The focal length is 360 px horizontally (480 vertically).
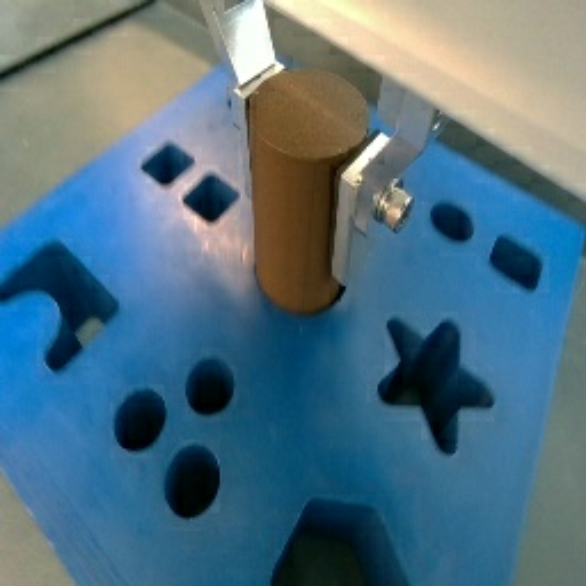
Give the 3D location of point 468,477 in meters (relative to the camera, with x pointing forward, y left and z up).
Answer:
(0.124, -0.064, -0.048)

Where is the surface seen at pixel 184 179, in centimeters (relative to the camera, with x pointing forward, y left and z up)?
(18.8, 5.4, 4.5)

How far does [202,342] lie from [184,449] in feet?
0.11

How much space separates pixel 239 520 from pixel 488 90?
0.362ft

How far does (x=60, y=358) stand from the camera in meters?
0.15

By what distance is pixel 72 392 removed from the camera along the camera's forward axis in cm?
13.1

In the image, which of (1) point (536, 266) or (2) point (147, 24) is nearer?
(1) point (536, 266)

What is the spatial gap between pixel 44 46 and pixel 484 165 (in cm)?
39.4

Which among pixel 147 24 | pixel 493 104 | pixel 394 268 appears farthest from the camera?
pixel 147 24

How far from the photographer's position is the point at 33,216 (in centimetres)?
17.1

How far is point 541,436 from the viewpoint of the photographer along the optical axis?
13.2cm

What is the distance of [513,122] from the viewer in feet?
0.22

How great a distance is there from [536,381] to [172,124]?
20.7cm

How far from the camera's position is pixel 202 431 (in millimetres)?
127

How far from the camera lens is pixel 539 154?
6.6cm

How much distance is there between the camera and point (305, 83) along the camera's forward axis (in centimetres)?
12.0

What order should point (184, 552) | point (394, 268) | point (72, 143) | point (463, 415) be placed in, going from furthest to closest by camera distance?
point (72, 143)
point (394, 268)
point (463, 415)
point (184, 552)

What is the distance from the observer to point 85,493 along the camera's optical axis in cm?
11.6

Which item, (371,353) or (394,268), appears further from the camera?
(394,268)

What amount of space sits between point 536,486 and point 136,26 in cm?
44.1

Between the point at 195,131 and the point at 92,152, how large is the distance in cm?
11.8

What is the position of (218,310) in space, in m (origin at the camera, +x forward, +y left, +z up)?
(0.151, 0.029, -0.005)

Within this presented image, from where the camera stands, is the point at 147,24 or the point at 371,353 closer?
the point at 371,353
